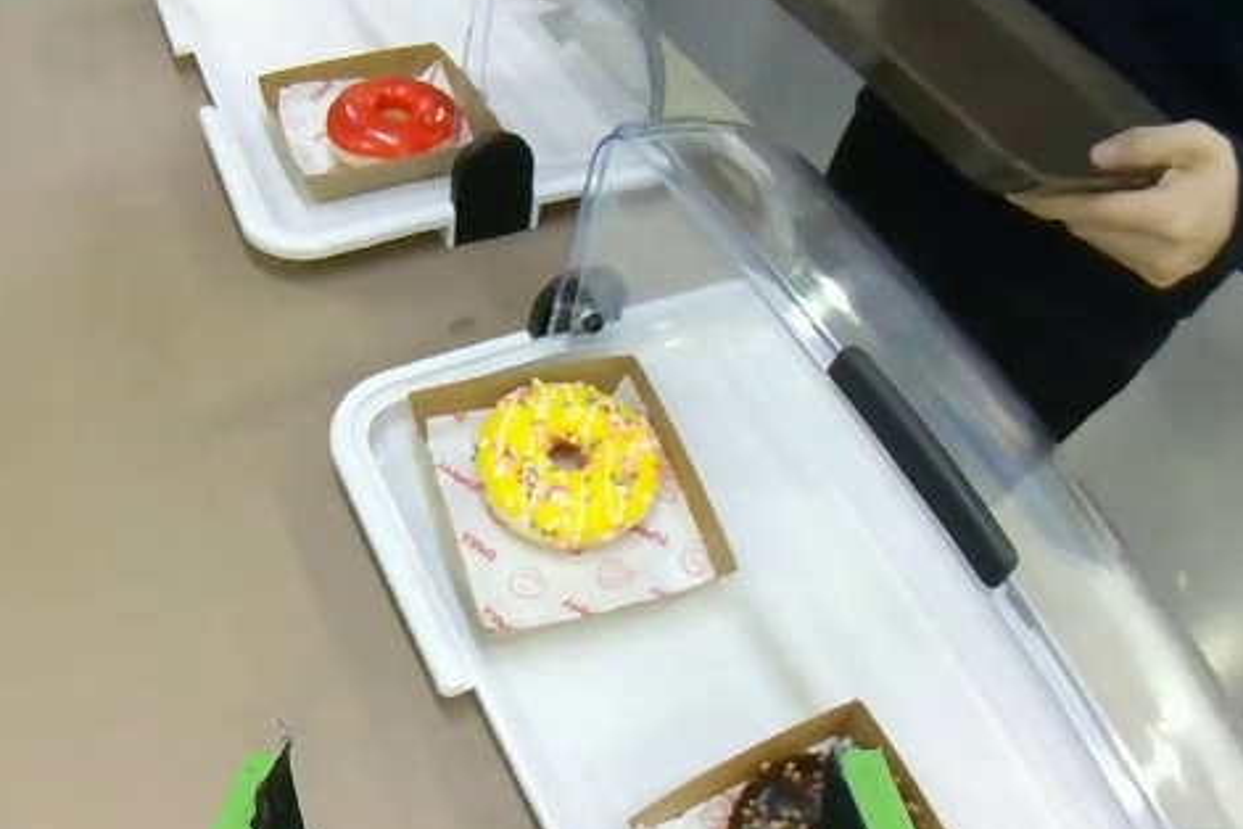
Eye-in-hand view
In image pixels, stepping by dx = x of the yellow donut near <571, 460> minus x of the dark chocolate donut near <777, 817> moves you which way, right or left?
Left.
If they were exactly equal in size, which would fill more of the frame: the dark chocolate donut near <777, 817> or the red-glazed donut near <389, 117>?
The dark chocolate donut.
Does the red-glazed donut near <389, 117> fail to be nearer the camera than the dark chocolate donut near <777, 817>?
Yes.
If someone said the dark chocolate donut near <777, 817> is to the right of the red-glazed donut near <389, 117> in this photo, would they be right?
Yes.
